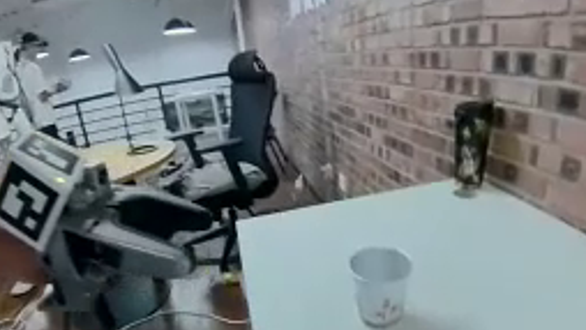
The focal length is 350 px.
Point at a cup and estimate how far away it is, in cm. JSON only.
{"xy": [384, 287], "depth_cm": 39.1}
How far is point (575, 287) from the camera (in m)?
0.45
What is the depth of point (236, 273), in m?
1.84
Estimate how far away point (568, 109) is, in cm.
55.7
